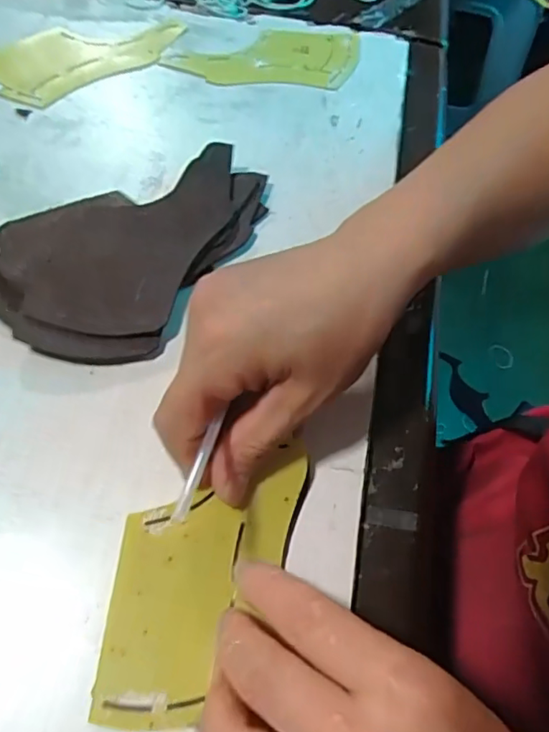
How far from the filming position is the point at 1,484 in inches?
10.02

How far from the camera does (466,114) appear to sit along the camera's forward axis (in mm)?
1408

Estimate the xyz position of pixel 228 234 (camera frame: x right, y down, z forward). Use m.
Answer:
(-0.027, -0.076, 0.317)

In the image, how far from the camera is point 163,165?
356 millimetres

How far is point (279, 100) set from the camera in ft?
1.30

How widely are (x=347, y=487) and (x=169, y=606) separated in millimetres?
93

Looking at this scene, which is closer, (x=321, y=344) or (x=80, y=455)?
(x=321, y=344)

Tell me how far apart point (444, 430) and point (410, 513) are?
2.944 ft

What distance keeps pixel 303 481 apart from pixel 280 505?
1.5 cm

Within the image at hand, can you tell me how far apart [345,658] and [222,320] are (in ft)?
0.40

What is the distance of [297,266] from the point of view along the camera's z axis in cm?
22.9

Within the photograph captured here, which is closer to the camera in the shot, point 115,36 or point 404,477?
point 404,477

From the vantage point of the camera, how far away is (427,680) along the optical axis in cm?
16.5

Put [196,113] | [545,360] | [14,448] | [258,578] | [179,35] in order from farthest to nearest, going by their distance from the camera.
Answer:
[545,360] → [179,35] → [196,113] → [14,448] → [258,578]

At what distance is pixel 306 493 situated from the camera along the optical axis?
9.94 inches

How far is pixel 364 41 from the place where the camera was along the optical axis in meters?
0.44

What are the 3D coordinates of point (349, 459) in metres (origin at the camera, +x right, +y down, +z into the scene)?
(0.036, 0.045, 0.264)

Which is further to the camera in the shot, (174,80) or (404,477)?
(174,80)

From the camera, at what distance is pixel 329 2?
46.7 cm

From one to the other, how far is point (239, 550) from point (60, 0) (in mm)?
460

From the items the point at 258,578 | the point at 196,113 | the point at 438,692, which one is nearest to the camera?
the point at 438,692

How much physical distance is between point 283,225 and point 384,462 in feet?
0.51

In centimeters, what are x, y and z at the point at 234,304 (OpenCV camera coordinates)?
(-1.5, -2.4, 21.1)
